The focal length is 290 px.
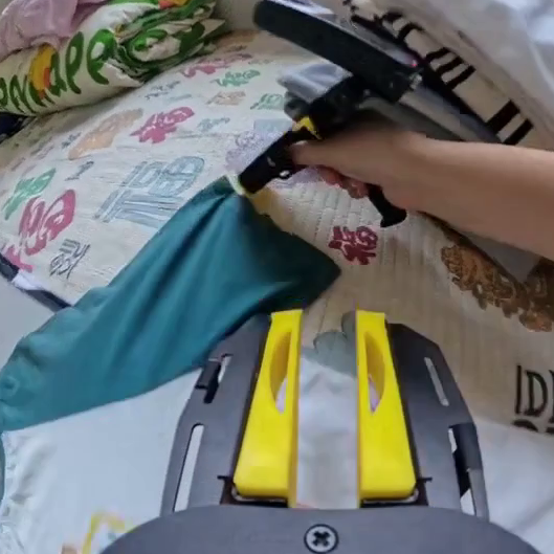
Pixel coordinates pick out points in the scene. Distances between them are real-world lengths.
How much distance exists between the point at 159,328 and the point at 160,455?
11.6cm

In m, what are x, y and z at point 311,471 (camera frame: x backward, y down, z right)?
(-0.186, 0.142, 0.021)

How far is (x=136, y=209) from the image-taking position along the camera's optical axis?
40.8 centimetres

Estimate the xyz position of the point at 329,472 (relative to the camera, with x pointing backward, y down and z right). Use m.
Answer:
(-0.183, 0.143, 0.034)

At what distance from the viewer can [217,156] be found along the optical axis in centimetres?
45.0

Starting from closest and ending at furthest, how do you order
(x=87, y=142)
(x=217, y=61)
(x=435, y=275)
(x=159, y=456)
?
1. (x=159, y=456)
2. (x=435, y=275)
3. (x=87, y=142)
4. (x=217, y=61)

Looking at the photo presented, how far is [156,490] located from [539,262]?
0.468 metres

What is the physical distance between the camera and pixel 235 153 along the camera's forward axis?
1.464ft

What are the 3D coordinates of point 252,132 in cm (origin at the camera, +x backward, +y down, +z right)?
(-47.8, -24.6, -4.8)

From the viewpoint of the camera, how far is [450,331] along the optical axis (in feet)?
0.787

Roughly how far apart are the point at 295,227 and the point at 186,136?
328 mm

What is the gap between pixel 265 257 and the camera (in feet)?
0.999

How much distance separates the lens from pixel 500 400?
0.631ft

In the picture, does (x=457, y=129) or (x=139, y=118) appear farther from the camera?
(x=139, y=118)

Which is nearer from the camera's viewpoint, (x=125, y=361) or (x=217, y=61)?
(x=125, y=361)

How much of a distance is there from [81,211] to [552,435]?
687 millimetres

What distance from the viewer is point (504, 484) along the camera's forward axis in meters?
0.145

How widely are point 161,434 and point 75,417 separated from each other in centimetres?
10.5

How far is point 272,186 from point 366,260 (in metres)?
0.164

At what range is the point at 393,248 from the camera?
30.3cm

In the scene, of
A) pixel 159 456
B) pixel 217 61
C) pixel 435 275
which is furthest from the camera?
pixel 217 61

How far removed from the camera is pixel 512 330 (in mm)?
228

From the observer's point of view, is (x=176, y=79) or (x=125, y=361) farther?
(x=176, y=79)
